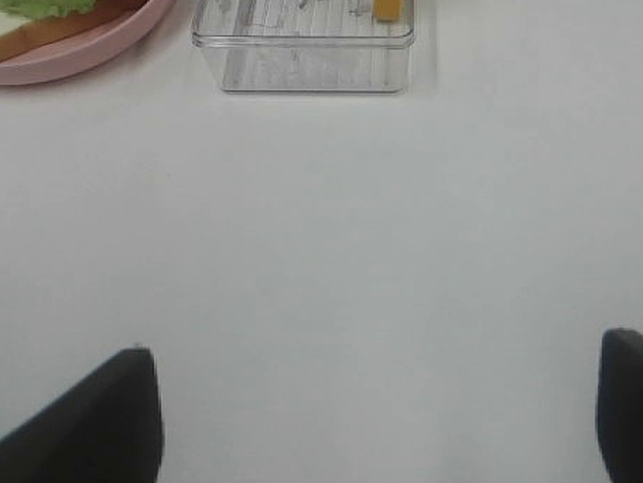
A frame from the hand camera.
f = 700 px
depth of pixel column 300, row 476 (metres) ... 0.322
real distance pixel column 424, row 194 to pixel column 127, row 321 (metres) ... 0.172
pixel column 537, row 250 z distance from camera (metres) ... 0.371
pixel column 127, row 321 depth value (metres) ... 0.370
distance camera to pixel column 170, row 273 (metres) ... 0.383
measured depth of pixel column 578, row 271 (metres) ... 0.362
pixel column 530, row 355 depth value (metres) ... 0.341
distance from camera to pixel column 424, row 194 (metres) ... 0.396
